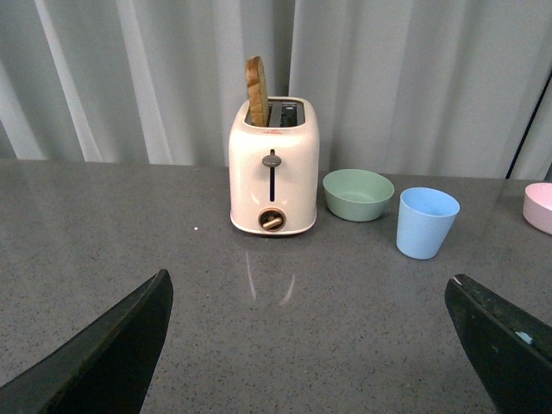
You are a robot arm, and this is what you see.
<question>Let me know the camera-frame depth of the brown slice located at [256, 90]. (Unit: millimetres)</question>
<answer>490 mm.</answer>
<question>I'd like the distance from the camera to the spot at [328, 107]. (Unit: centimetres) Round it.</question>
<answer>68 cm.</answer>
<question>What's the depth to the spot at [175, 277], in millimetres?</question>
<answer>457 mm.</answer>
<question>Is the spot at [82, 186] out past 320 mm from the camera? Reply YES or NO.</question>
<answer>YES.</answer>
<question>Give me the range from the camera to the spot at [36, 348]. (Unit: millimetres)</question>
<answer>361 mm.</answer>
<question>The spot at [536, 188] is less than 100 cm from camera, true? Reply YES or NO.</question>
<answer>YES.</answer>
